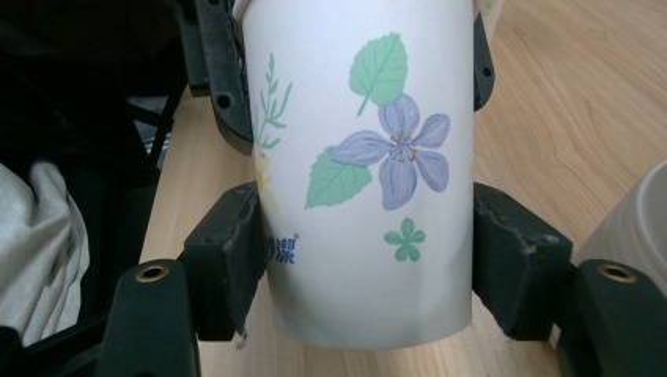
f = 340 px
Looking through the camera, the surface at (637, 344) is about 4.8 cm away.
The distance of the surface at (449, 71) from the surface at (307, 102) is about 3.0 cm.
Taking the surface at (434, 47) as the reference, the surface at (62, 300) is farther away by 15.4 cm.
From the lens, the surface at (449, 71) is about 7.1 cm away.
